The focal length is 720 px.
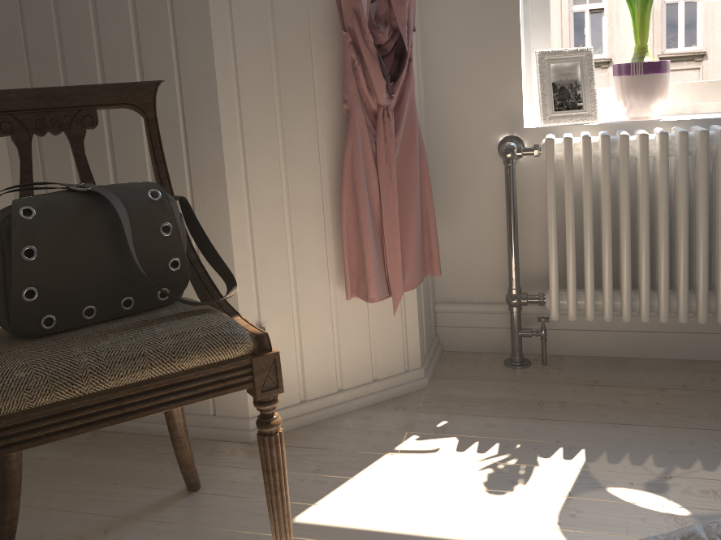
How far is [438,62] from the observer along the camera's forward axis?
210cm

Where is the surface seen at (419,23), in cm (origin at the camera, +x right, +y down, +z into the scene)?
(17, -73, 207)

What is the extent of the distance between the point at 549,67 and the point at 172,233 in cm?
132

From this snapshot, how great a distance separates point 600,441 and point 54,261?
125 centimetres

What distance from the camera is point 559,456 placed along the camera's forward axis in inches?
65.3

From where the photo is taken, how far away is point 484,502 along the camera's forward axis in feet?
4.93

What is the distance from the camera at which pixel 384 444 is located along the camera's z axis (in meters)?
1.76

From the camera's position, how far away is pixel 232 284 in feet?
4.25

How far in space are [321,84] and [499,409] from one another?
0.95 metres

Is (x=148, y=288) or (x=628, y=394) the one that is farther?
(x=628, y=394)

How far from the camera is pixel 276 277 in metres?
1.78

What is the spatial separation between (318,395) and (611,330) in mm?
905

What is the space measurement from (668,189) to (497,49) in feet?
2.03

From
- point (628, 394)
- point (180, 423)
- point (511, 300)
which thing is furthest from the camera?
point (511, 300)

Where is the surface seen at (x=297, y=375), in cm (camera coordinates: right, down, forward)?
(-16, 27, 186)

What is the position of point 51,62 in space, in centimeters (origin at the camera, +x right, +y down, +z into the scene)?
(-76, -51, 171)

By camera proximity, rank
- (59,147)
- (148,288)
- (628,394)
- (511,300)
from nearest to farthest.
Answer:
(148,288) < (59,147) < (628,394) < (511,300)

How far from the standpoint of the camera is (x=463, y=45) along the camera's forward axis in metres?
2.07

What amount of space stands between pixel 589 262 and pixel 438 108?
2.06 ft

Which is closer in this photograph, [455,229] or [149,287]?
[149,287]

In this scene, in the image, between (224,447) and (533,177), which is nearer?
(224,447)

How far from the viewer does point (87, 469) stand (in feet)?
5.71

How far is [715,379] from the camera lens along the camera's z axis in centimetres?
199
